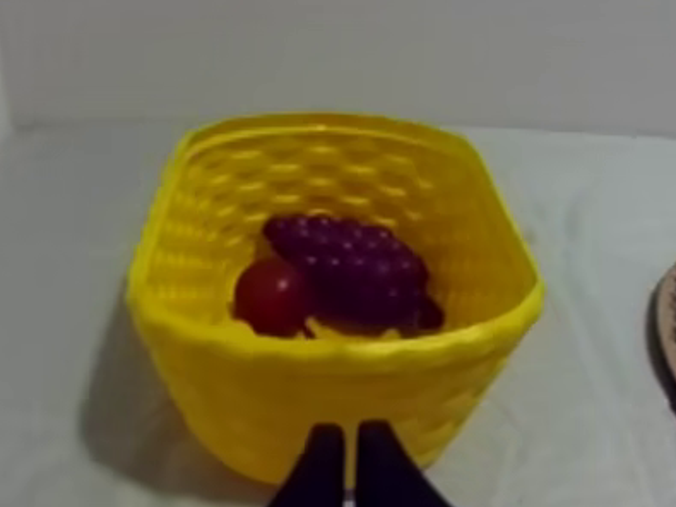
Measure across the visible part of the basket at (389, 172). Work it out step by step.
Physical size: about 18.3 cm
Opposite edges: (132, 315), (535, 268)
Size in the image = sqrt((535 - 132)^2 + (315 - 268)^2) = 406 px
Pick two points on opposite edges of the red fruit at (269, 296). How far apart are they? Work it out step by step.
Physical size: about 4.6 cm
Opposite edges: (234, 293), (311, 300)
Size in the image = sqrt((311 - 234)^2 + (300 - 293)^2) = 77 px
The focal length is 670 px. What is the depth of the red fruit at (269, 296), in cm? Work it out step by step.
Distance = focal length * physical size / size in the image = 670 * 4.6 / 77 = 40.0 cm
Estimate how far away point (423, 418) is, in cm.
28.6
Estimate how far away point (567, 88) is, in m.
0.650
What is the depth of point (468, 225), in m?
0.385
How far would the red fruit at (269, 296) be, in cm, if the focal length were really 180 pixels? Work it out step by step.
Distance = focal length * physical size / size in the image = 180 * 4.6 / 77 = 10.8 cm
